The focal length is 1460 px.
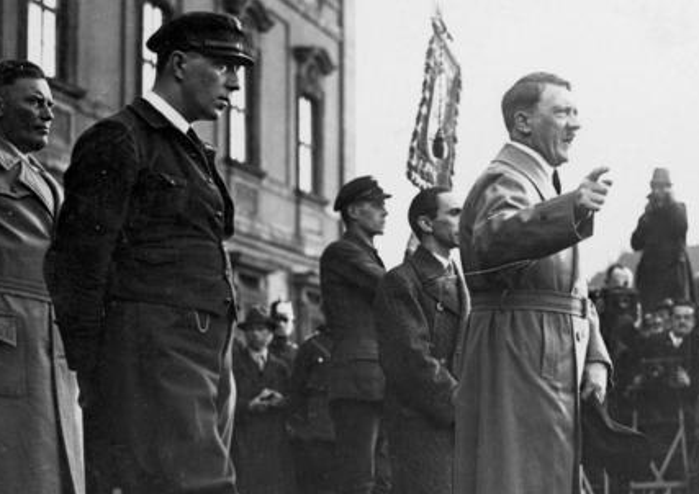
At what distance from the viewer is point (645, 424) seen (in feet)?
37.1

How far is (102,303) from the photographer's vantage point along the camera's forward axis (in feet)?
13.1

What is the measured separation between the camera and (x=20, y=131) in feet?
17.1

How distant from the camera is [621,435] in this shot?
4.69 m

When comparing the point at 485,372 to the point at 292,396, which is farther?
the point at 292,396

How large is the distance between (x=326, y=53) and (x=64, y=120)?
8.35 metres

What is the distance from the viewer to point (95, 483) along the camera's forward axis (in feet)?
31.7

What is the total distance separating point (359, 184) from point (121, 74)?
12784 mm

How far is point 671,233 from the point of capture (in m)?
13.3

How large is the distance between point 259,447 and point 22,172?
20.5 ft

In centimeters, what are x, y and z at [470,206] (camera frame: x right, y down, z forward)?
(40, -13, 483)

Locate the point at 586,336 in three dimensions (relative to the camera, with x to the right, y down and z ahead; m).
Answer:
(0.79, 0.30, 4.84)

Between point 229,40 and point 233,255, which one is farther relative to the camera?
point 233,255

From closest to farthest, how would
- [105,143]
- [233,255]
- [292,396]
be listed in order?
1. [105,143]
2. [292,396]
3. [233,255]

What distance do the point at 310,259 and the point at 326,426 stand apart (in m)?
14.6

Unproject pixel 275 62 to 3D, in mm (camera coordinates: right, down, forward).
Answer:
(-1194, -3004, 24216)

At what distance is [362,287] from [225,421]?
2.90 metres

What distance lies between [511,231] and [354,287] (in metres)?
2.70

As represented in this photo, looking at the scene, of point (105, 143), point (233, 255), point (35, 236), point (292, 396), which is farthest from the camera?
point (233, 255)

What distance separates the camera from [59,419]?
16.6 ft

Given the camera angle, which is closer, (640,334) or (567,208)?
(567,208)

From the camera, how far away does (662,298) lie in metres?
13.2

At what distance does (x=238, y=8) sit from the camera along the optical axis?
2291cm
